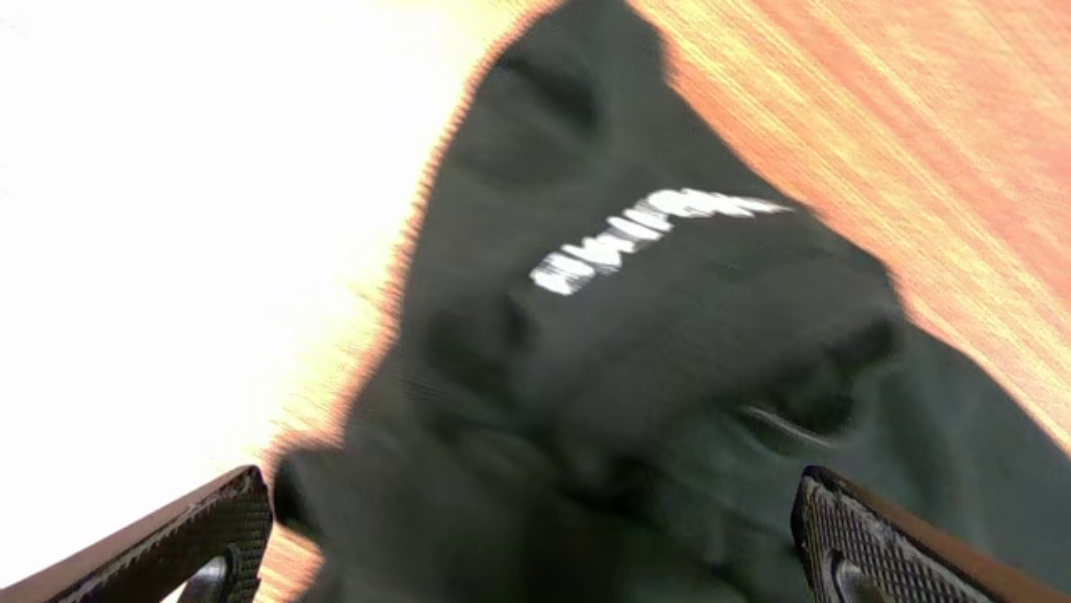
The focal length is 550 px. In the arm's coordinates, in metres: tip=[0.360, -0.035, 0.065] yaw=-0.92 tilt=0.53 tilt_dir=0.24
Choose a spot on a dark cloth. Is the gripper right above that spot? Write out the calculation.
Dark cloth: at (589, 427)
Spot straight below the gripper: (477, 417)
Gap right in the picture: about 0.036 m
Gap up in the picture: about -0.004 m
Picture right, in the arm's axes = (cos(yaw), sin(yaw)) = (cos(-0.92), sin(-0.92)) = (0.606, -0.796)
Picture up, in the arm's axes = (-sin(yaw), cos(yaw)) = (0.796, 0.606)
Move = gap right * picture right + gap up * picture up = 0.036 * (0.606, -0.796) + (-0.004) * (0.796, 0.606) = (0.019, -0.031) m
Goal = tip + move = (0.360, -0.035) + (0.019, -0.031) = (0.379, -0.066) m
Length of the move = sqrt(0.019^2 + (-0.031)^2) = 0.036 m
Lined up (within 0.02 m)? 0.036 >= 0.02, so no
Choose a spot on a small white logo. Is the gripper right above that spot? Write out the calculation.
Small white logo: at (586, 260)
Spot straight below the gripper: (477, 417)
Gap right in the picture: about 0.033 m
Gap up in the picture: about 0.049 m
Picture right, in the arm's axes = (cos(yaw), sin(yaw)) = (cos(-0.92), sin(-0.92)) = (0.606, -0.796)
Picture up, in the arm's axes = (-sin(yaw), cos(yaw)) = (0.796, 0.606)
Move = gap right * picture right + gap up * picture up = 0.033 * (0.606, -0.796) + 0.049 * (0.796, 0.606) = (0.059, 0.003) m
Goal = tip + move = (0.360, -0.035) + (0.059, 0.003) = (0.419, -0.032) m
Length of the move = sqrt(0.059^2 + 0.003^2) = 0.059 m
Lined up (within 0.02 m)? 0.059 >= 0.02, so no
